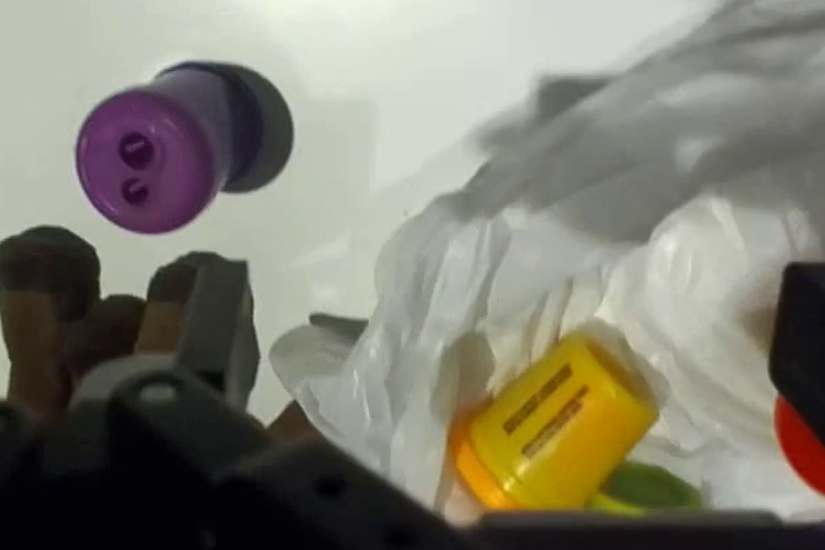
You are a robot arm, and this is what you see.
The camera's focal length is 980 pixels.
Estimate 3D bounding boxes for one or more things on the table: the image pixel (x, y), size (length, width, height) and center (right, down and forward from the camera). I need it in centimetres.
1. purple pencil sharpener: [153, 156], [5.1, 4.4, 6.0], [-7.2, -4.3, 31.7] cm

